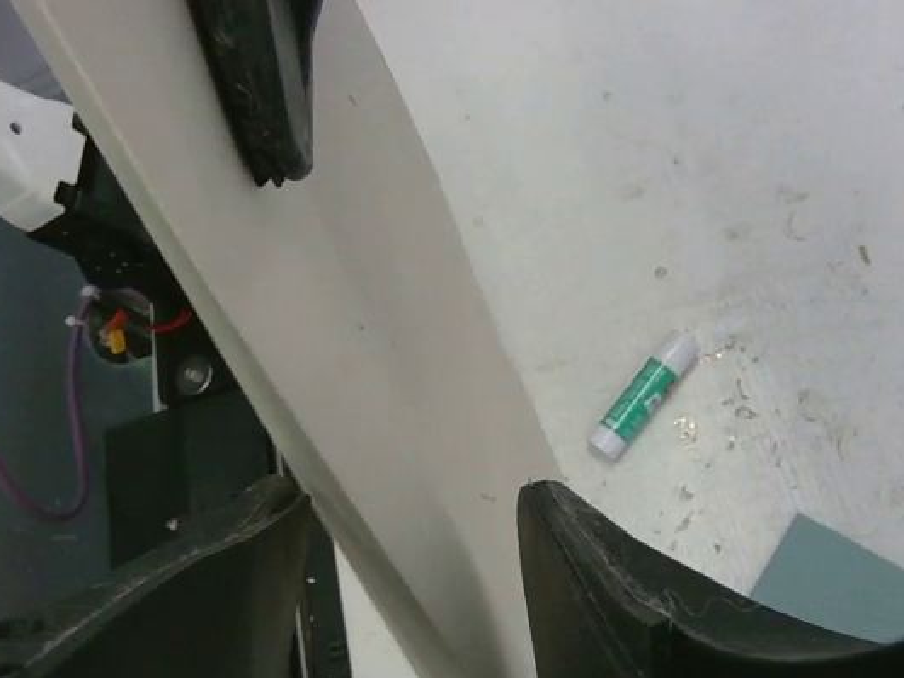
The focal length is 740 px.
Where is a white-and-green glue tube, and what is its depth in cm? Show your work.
Position in the image: (671, 361)
Endpoints: (598, 452), (691, 337)
Apparent size = sqrt((691 - 598)**2 + (452 - 337)**2) = 148 px
True size ~ 8.5 cm
Depth = focal length * true size / apparent size = 740 * 8.5 / 148 = 42.5 cm
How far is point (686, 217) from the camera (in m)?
0.454
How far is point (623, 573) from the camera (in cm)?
9.3
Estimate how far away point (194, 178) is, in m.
0.098
